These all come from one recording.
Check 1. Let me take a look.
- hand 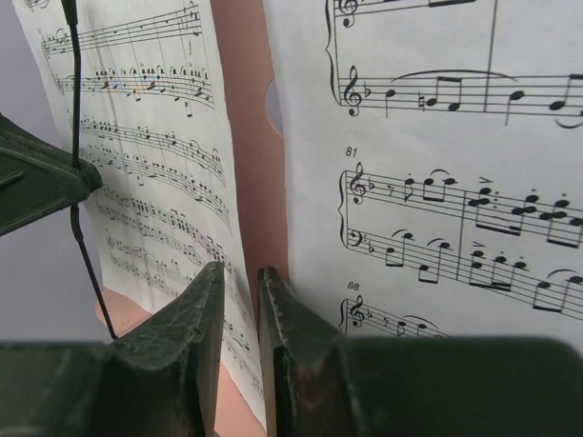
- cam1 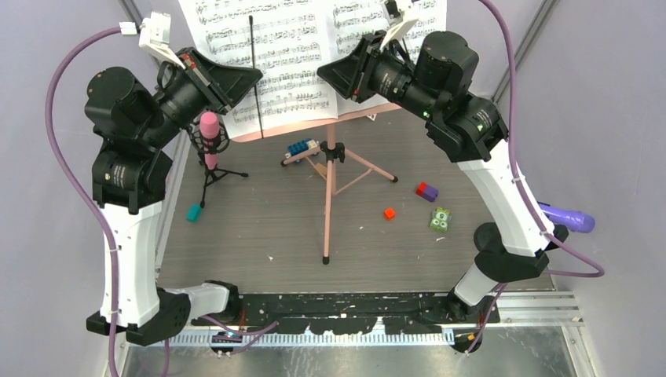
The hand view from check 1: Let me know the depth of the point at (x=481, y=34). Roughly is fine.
8 cm
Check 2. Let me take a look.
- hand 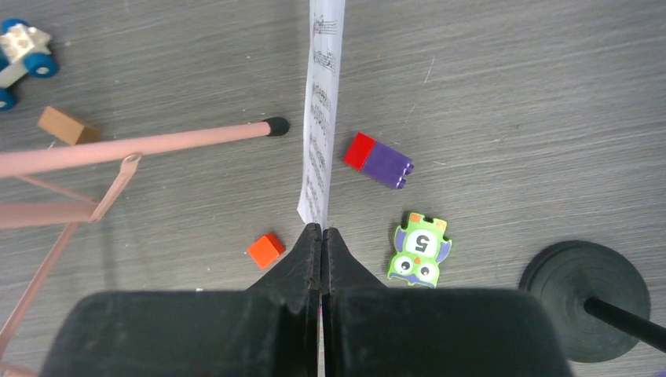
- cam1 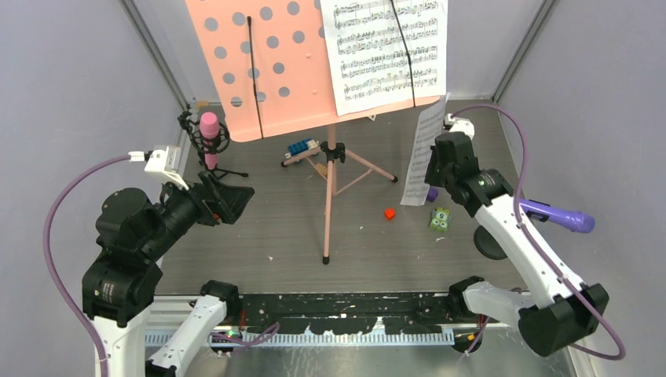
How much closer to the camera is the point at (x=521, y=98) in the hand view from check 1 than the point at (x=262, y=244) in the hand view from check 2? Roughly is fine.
26 cm
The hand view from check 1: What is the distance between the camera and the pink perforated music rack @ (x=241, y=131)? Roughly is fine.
13 cm
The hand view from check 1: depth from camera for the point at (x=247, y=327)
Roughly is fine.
16 cm
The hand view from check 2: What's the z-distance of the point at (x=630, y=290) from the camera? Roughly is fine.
31 cm
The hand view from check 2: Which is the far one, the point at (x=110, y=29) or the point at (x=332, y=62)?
the point at (x=110, y=29)
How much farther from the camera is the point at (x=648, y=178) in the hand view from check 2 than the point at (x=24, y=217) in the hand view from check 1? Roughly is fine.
13 cm
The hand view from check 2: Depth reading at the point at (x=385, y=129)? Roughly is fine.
35 cm
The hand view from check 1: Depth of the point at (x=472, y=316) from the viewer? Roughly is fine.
10 cm
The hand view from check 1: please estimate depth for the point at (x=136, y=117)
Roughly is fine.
18 cm
